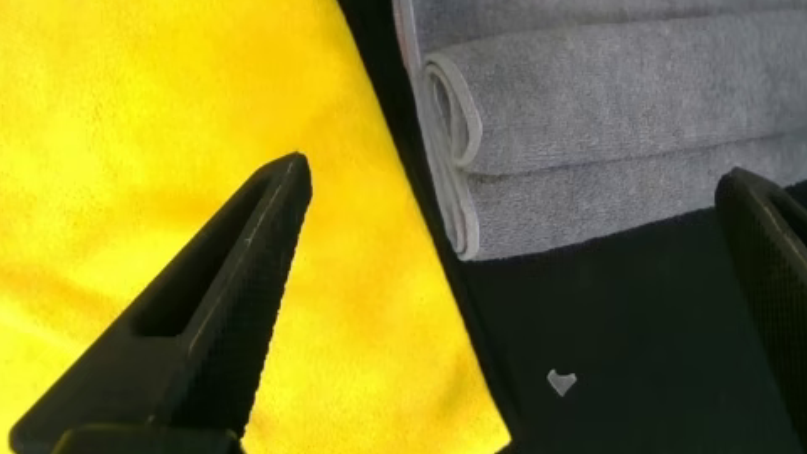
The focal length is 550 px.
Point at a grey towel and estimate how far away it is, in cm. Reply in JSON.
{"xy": [580, 95], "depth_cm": 23.1}
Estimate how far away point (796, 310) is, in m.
0.089
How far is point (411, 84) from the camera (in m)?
0.256
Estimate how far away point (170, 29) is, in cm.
21.2
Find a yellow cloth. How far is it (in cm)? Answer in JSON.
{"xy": [143, 59], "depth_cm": 20.8}
